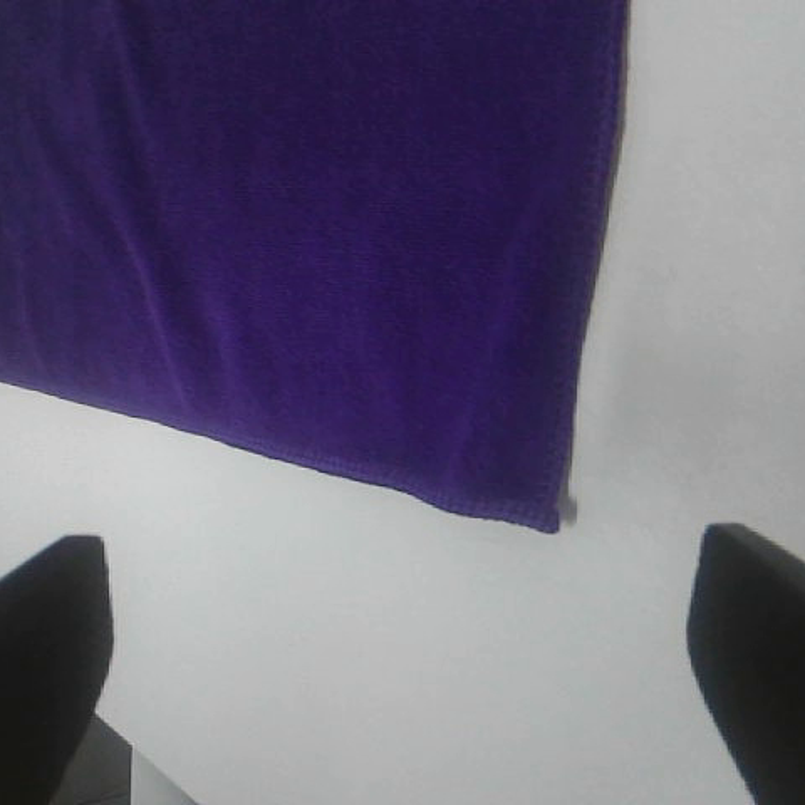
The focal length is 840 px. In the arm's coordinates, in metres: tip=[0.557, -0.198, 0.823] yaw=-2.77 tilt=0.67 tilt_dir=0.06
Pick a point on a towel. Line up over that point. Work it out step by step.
Towel: pixel (292, 230)
Where the gripper would land: (631, 454)
Error right in the picture ~ -0.106 m
Error up in the picture ~ 0.051 m
Picture right, in the arm's axes = (cos(yaw), sin(yaw)) = (cos(-2.77), sin(-2.77)) = (-0.932, -0.363)
Picture up, in the arm's axes = (-sin(yaw), cos(yaw)) = (0.363, -0.932)
Move = error right * picture right + error up * picture up = -0.106 * (-0.932, -0.363) + 0.051 * (0.363, -0.932) = (0.117, -0.009) m
Goal = tip + move = (0.557, -0.198) + (0.117, -0.009) = (0.674, -0.207) m
Distance to move = sqrt(0.117**2 + (-0.009)**2) = 0.117 m
Lined up to begin with (within 0.02 m)? 0.117 >= 0.02, so no
